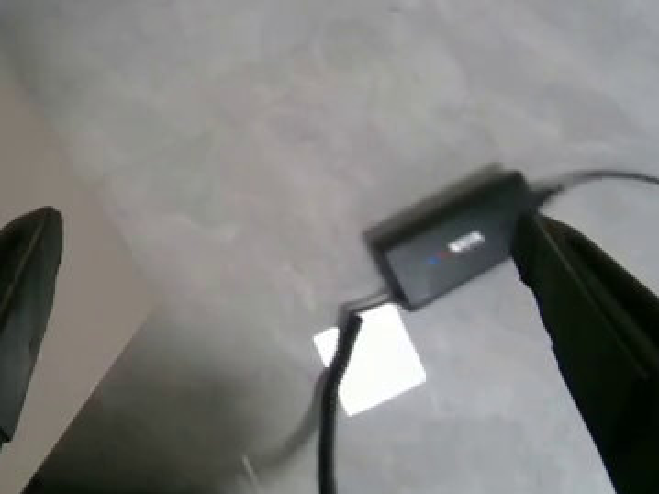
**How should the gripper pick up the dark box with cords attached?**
By its body, not the cords

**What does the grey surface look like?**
It has a mottled, cloudy pattern of lighter and darker grey.

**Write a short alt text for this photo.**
Black adapter with cables on a grey surface

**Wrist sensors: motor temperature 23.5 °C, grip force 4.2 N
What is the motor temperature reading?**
23.5 °C

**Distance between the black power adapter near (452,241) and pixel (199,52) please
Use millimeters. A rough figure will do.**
Estimated: 385mm.

